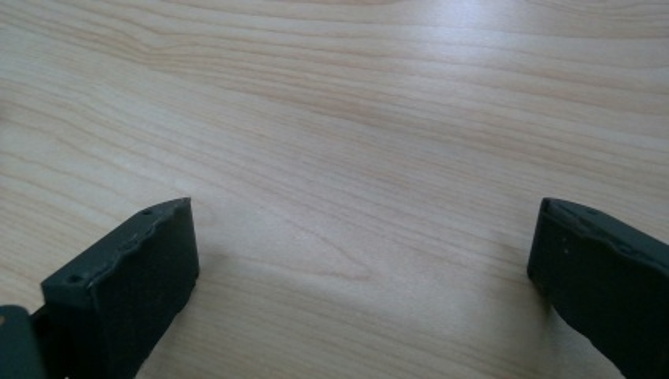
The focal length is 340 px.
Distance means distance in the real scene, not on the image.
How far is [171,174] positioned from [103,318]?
0.062m

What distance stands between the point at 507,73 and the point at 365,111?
58 mm

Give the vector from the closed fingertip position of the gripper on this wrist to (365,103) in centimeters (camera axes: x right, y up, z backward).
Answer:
(0.2, 3.7, -1.0)

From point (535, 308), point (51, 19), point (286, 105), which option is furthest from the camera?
point (51, 19)

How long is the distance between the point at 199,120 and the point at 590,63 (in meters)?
0.149

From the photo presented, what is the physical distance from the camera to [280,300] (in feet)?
0.304

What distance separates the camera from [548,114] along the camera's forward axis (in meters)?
0.121

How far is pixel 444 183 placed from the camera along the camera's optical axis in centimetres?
10.8

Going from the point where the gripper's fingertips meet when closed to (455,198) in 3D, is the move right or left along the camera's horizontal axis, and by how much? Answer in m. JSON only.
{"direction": "right", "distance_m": 0.029}

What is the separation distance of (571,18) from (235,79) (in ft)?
0.464

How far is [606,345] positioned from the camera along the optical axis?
0.212ft

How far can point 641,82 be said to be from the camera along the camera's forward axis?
0.418 ft

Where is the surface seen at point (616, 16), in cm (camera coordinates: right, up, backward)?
(11.9, 7.3, -14.4)

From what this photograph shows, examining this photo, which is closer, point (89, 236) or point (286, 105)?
point (89, 236)

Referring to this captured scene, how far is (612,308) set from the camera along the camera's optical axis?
6.3 cm

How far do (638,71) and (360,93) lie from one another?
107 mm

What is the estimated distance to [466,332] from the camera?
0.292 ft

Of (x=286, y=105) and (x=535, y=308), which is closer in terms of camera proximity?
(x=535, y=308)

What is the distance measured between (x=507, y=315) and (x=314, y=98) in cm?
9.1

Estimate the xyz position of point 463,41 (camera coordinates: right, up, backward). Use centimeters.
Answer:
(5.2, 5.9, -13.7)

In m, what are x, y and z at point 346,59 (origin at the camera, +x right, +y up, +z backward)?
(0.005, 0.050, -0.132)

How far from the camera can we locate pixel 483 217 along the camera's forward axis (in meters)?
0.103

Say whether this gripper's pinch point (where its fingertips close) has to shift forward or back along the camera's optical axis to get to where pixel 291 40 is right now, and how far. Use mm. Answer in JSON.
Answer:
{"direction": "forward", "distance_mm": 25}

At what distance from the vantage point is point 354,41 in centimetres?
13.7

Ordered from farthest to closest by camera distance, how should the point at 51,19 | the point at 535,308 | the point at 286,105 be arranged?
the point at 51,19 → the point at 286,105 → the point at 535,308

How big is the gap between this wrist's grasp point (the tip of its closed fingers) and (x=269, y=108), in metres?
0.048

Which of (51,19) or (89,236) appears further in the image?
(51,19)
